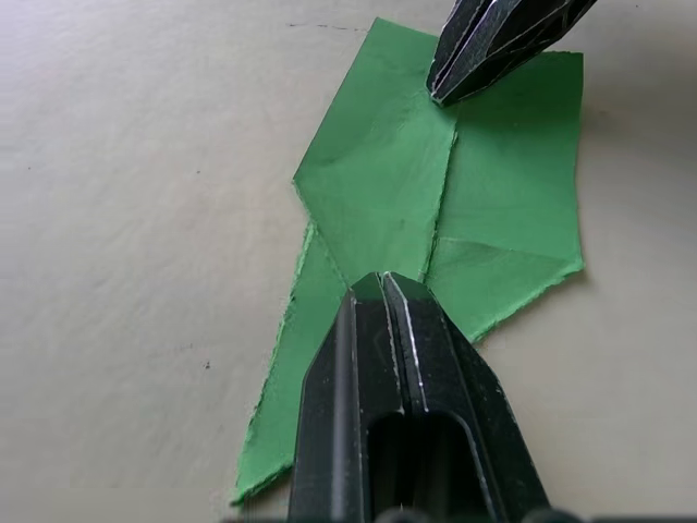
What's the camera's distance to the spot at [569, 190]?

12.6 cm

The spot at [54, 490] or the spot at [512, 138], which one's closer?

the spot at [54, 490]

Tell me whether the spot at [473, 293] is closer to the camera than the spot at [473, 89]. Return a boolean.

true

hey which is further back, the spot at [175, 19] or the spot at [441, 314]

the spot at [175, 19]

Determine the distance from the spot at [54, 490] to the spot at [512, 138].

14.6 cm

